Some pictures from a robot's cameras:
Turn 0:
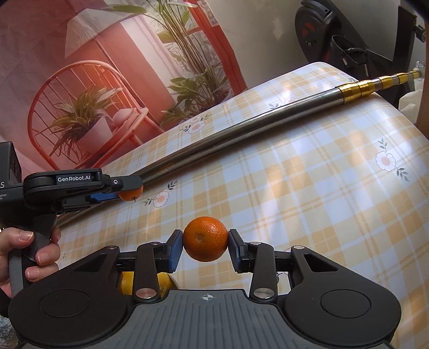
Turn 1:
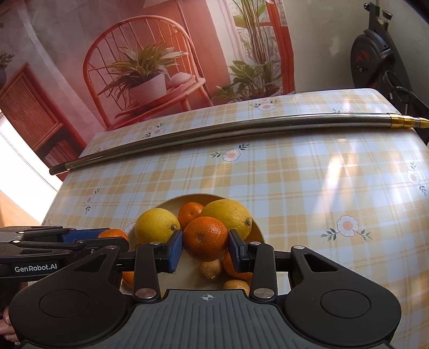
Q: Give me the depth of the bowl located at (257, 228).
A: Approx. 21.3 centimetres.
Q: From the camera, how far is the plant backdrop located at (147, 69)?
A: Approx. 59.3 centimetres.
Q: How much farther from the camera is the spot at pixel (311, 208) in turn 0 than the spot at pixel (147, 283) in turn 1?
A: 13.0 centimetres.
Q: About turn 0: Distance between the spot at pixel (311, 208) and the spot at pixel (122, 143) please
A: Approx. 68.8 centimetres.
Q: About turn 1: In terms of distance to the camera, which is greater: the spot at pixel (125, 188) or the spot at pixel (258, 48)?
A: The spot at pixel (258, 48).
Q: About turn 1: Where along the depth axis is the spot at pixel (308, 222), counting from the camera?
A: Approx. 22.2 centimetres.
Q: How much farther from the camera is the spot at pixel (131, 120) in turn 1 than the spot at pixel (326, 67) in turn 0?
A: 38.9 centimetres.
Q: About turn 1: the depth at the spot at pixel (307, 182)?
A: Approx. 25.6 centimetres.
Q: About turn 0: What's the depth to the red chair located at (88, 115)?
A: Approx. 57.6 centimetres.
